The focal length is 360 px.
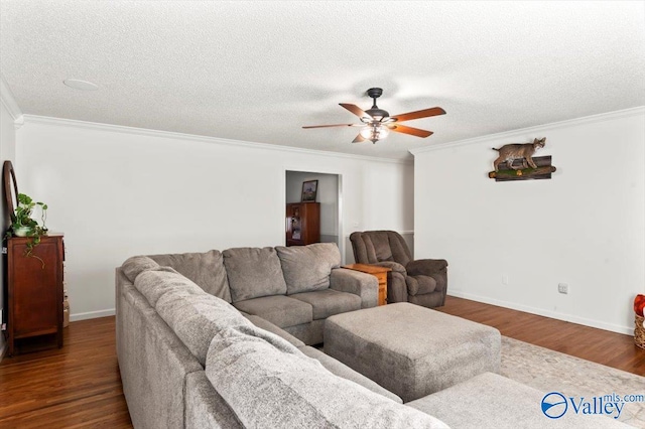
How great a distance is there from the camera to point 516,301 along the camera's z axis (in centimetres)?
475

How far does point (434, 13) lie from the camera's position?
1.89 m

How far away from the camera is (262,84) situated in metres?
2.97

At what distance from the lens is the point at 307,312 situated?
312 cm

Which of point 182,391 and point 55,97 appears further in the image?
point 55,97

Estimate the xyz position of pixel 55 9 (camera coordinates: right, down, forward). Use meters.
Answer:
(-1.39, -1.07, 1.88)

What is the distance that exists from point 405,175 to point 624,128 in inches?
152

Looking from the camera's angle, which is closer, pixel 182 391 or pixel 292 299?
pixel 182 391

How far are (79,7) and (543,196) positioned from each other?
4.86 metres

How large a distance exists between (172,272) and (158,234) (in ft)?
8.62

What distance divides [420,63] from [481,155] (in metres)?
3.05

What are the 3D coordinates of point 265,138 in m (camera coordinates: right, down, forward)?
(-0.81, -1.08, 5.11)

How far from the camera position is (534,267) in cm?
457

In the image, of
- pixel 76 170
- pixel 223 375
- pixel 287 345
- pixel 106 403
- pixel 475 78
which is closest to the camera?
pixel 223 375

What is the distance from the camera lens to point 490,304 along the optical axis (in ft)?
16.3

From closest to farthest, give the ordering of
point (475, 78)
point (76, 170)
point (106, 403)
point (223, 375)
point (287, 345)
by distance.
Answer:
point (223, 375) < point (287, 345) < point (106, 403) < point (475, 78) < point (76, 170)

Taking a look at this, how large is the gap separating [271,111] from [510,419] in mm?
3283

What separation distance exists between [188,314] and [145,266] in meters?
1.29

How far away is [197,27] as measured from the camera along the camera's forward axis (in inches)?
81.2

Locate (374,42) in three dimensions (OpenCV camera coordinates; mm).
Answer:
(322, -1065, 2225)

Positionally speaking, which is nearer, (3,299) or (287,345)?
(287,345)

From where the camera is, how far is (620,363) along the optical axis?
9.98ft

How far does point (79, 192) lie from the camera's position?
13.7ft
